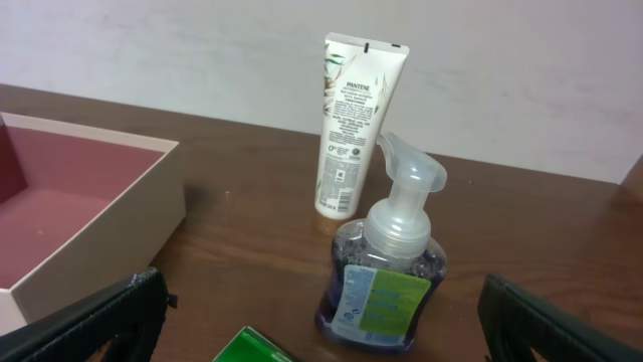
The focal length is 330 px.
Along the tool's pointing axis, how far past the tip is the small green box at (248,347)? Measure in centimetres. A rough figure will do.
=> Around 8 centimetres
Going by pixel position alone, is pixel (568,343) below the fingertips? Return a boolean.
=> True
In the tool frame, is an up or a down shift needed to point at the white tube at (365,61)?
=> Up
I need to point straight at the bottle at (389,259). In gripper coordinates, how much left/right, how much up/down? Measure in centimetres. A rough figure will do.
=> 4 centimetres to the right, then 6 centimetres down
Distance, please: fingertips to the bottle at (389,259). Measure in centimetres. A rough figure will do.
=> Around 12 centimetres
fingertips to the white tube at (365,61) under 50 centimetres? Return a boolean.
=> True
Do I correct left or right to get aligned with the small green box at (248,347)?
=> Left
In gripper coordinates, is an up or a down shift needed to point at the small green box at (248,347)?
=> Down
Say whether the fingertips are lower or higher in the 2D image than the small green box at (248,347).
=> Higher
